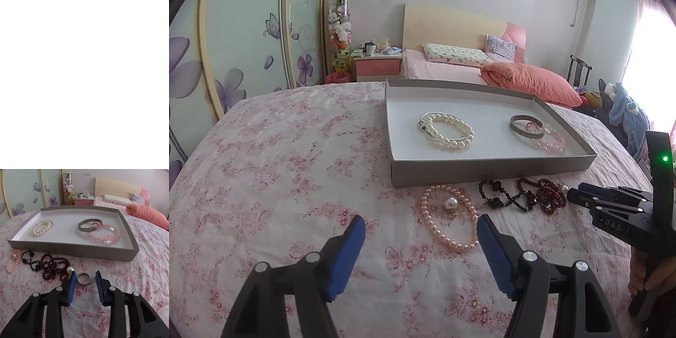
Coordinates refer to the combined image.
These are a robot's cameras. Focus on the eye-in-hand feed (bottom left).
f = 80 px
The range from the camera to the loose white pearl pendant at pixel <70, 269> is 12.8 centimetres.
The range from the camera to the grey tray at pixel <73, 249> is 13.3 centimetres.
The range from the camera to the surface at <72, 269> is 12.9 centimetres.
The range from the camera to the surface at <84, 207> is 25.9 centimetres.
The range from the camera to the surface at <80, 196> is 152.7 centimetres.
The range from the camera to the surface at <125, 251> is 12.2 centimetres.
